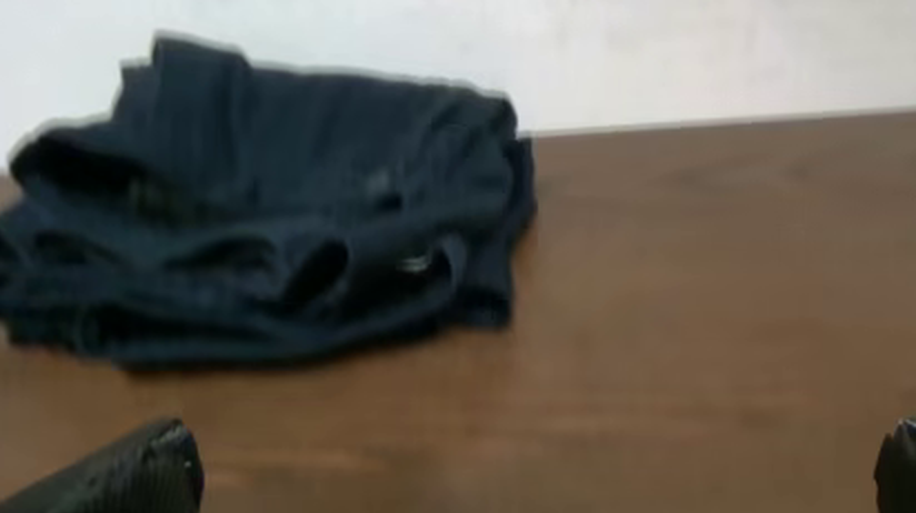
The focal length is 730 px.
> Would a 4in slot accommodate the cloth located at column 279, row 220 widthwise? Yes or no?
no
> Depth to the cloth located at column 279, row 220, please.
14.3in
